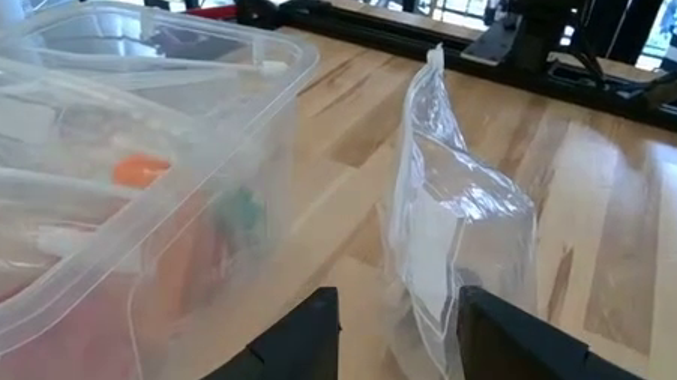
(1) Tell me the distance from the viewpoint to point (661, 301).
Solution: Approximately 14.2 inches.
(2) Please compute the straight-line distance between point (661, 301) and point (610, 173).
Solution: Approximately 6.9 inches.
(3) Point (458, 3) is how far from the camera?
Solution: Approximately 129.2 inches.
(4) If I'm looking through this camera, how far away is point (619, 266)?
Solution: Approximately 15.3 inches.
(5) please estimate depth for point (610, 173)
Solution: Approximately 19.6 inches.
